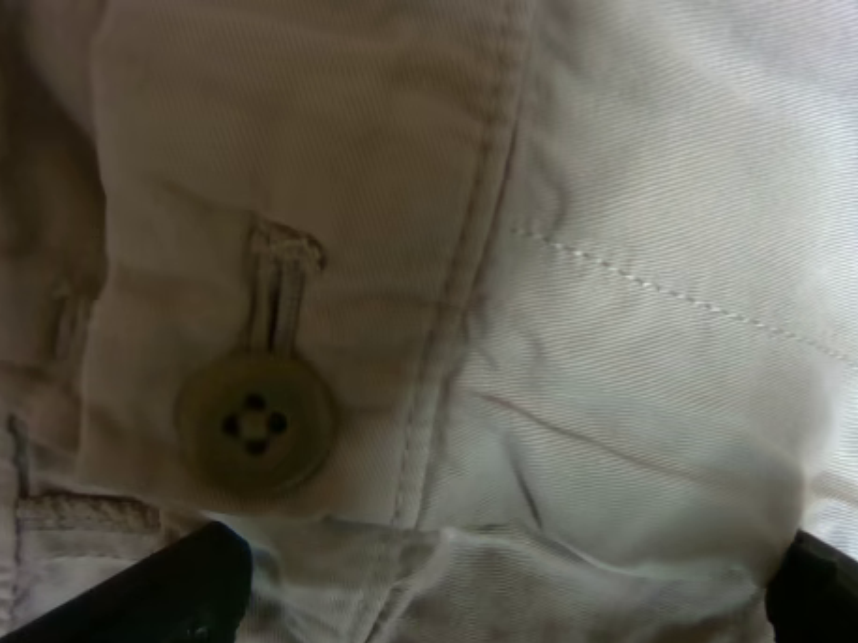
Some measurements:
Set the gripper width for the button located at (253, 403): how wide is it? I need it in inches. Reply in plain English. Close to 0.9 in.
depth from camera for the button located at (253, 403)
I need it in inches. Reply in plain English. Close to 3.4 in.
